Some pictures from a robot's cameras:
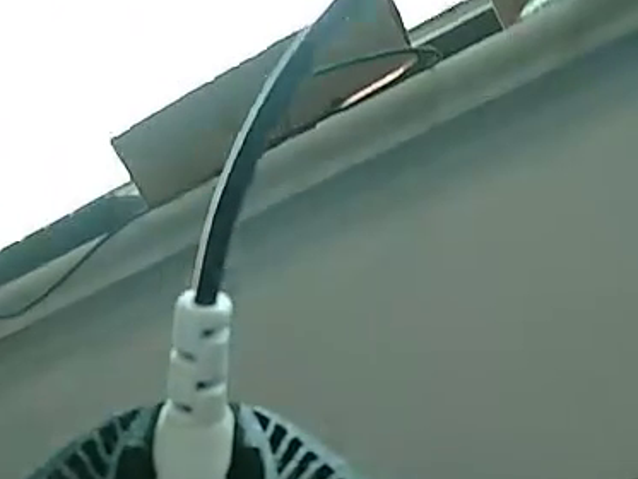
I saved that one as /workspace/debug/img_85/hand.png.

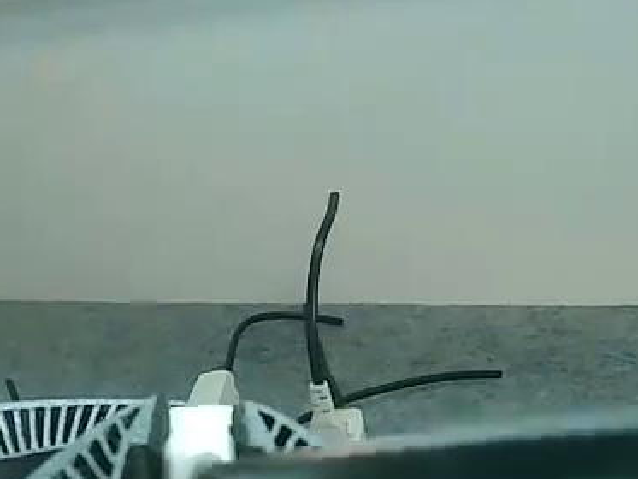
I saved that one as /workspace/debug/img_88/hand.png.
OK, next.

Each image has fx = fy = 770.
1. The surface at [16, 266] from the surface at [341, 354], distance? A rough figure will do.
Approx. 30 centimeters
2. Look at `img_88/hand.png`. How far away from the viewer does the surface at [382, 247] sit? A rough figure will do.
Approx. 54 centimeters
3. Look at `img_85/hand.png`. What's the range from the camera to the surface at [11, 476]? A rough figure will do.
Approx. 53 centimeters
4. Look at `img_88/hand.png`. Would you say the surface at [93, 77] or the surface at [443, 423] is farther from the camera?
The surface at [93, 77]
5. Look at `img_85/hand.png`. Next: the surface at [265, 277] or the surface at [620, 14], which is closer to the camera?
The surface at [620, 14]
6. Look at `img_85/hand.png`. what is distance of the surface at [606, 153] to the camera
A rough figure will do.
Approx. 43 centimeters
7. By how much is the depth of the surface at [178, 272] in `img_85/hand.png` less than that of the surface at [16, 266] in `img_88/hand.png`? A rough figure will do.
14 centimeters
